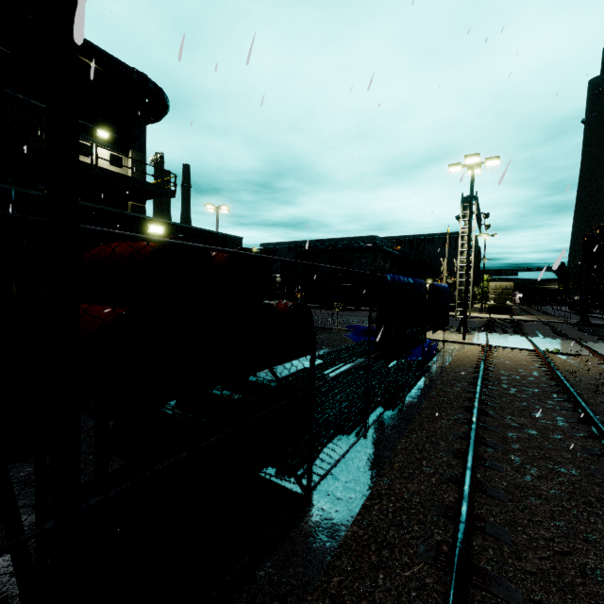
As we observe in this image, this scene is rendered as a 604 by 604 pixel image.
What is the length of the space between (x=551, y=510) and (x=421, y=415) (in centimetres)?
303

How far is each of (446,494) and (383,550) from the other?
1327mm

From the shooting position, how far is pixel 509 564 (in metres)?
3.01

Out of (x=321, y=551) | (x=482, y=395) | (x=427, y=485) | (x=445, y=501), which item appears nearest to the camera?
(x=321, y=551)

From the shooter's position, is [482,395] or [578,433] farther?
[482,395]

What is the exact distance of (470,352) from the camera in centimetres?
1398

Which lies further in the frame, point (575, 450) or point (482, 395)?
point (482, 395)

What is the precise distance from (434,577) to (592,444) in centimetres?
479

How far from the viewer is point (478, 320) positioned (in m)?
32.2

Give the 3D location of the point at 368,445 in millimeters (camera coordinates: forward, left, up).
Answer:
(5539, -1220, -2640)

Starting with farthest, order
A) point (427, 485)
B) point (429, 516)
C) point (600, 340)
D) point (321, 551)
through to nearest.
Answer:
point (600, 340) > point (427, 485) > point (429, 516) > point (321, 551)

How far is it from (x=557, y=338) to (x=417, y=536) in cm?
2270

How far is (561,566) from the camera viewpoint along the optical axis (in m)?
3.02

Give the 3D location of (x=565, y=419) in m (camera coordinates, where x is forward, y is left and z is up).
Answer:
(6.55, -5.72, -2.55)

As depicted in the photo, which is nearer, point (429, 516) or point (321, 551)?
point (321, 551)

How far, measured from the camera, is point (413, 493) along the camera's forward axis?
161 inches

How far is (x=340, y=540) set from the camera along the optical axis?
3445mm

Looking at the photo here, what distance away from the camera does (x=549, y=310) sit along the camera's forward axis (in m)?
59.0

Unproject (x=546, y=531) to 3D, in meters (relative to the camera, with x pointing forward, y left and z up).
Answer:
(3.46, -2.80, -2.63)

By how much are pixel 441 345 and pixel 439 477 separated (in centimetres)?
1165

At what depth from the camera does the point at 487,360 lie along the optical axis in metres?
12.0

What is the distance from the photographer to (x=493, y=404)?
7.27 meters

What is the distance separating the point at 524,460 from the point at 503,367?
712cm
